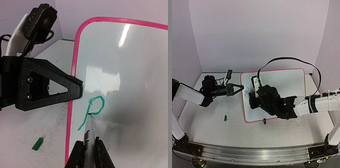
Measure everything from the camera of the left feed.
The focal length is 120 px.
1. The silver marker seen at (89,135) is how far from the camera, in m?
about 0.099 metres
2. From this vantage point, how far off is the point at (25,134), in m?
about 0.325 metres
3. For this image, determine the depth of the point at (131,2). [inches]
about 16.3 inches
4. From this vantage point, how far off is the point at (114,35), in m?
about 0.114 metres
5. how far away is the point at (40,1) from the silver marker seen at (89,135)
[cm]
about 70.7 centimetres
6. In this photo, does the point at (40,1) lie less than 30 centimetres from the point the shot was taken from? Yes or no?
no
